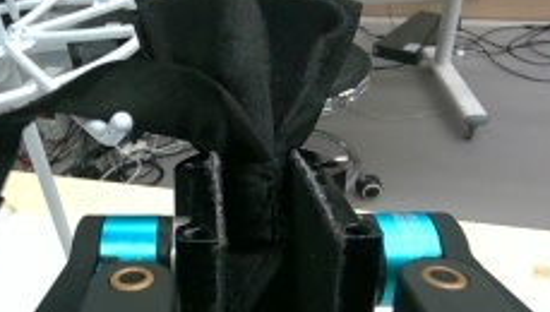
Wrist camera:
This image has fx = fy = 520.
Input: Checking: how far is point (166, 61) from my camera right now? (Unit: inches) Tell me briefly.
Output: Estimated at 4.2 in.
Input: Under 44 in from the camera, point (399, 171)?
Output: No.
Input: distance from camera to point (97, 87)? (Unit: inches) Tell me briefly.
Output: About 3.9 in.
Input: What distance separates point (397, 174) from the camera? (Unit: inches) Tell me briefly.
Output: Close to 59.9 in.
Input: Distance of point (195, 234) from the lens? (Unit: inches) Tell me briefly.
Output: It's 3.1 in away.
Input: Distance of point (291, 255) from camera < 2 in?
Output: No.
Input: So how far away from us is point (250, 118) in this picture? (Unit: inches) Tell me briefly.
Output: Maybe 4.0 in.
